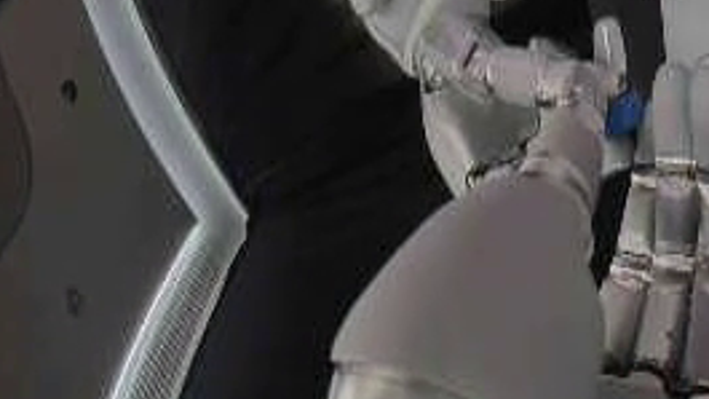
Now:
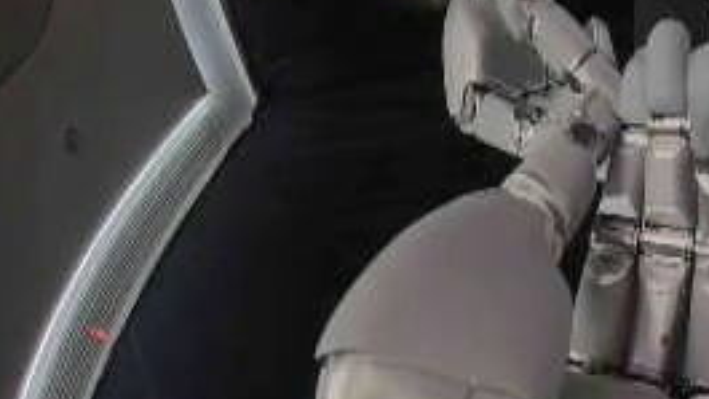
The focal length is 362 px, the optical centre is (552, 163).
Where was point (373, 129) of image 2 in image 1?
[364, 214]
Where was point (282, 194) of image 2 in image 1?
[288, 301]
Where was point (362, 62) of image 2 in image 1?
[342, 152]
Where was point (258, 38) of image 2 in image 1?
[237, 156]
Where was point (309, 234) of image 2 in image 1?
[320, 333]
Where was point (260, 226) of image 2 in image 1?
[272, 338]
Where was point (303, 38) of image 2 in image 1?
[281, 144]
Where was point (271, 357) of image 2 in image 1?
out of view
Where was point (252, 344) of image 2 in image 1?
out of view
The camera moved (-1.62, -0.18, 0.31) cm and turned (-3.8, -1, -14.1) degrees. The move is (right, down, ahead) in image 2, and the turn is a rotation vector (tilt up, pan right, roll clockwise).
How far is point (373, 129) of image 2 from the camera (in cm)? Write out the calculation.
In image 1: (364, 214)
Lens distortion: too large to triangulate
Depth: about 124.8 cm
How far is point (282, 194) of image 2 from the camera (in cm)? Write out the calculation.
In image 1: (288, 301)
Lens distortion: too large to triangulate
Depth: about 108.2 cm
